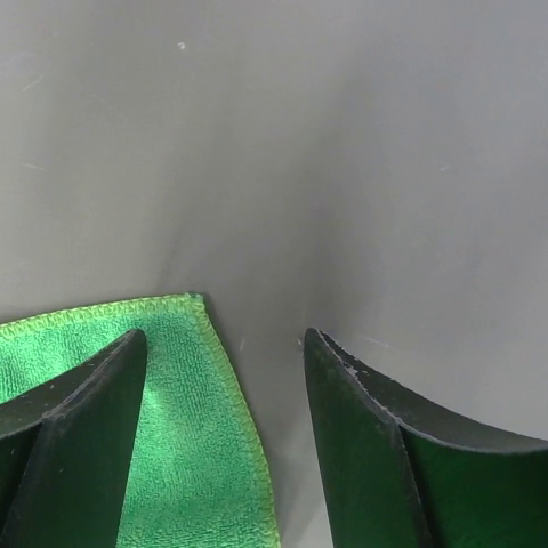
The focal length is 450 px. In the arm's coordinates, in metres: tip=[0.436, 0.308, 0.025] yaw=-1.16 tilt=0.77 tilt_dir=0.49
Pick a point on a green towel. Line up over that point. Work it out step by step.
Green towel: at (198, 491)
Going straight down, the gripper lands at: (224, 336)
Gap right in the image ≈ -0.010 m
Gap up in the image ≈ -0.057 m
Image right, in the arm's axes = (cos(yaw), sin(yaw)) = (cos(-1.16), sin(-1.16)) = (0.399, -0.917)
Image up, in the arm's axes = (-sin(yaw), cos(yaw)) = (0.917, 0.399)
Move = gap right × image right + gap up × image up = -0.010 × (0.399, -0.917) + (-0.057) × (0.917, 0.399) = (-0.056, -0.014) m
New position = tip + move = (0.436, 0.308) + (-0.056, -0.014) = (0.380, 0.294) m
Distance to move = √((-0.056)² + (-0.014)²) = 0.058 m
Lined up before moving (within 0.02 m)? 0.058 ≥ 0.02, so no
